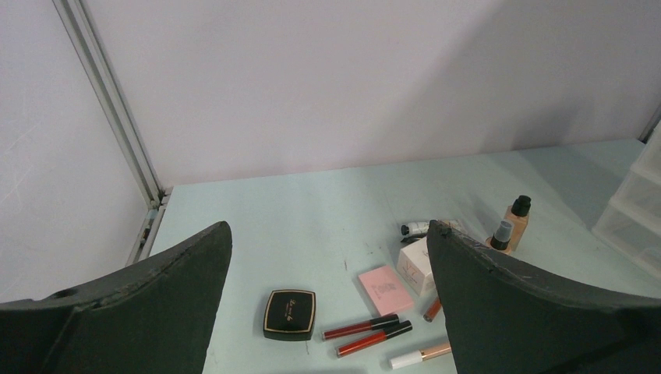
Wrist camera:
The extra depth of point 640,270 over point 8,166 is 0.14 m.
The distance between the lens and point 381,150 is 0.74 m.
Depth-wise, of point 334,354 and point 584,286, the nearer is point 584,286.
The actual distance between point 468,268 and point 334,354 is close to 0.36 m.
